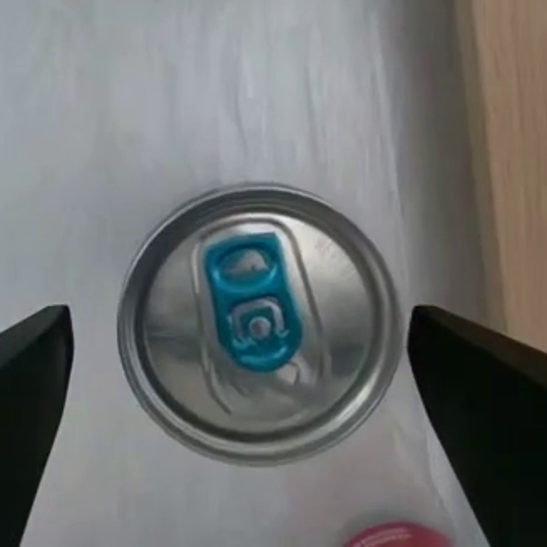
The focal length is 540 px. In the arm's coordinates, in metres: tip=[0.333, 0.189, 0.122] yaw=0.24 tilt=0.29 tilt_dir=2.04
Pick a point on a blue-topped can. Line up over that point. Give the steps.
Blue-topped can: at (261, 338)
Spot straight below the gripper: (249, 337)
Gap right in the picture ≈ 0.001 m
Gap up in the picture ≈ 0.002 m
Picture right, in the arm's axes = (cos(yaw), sin(yaw)) = (cos(0.24), sin(0.24)) = (0.971, 0.238)
Picture up, in the arm's axes = (-sin(yaw), cos(yaw)) = (-0.238, 0.971)
Move = gap right × picture right + gap up × picture up = 0.001 × (0.971, 0.238) + 0.002 × (-0.238, 0.971) = (0.000, 0.002) m
Goal = tip + move = (0.333, 0.189) + (0.000, 0.002) = (0.333, 0.191) m
Distance to move = √(0.000² + 0.002²) = 0.002 m
Lined up to begin with (within 0.02 m)? 0.002 < 0.02, so yes
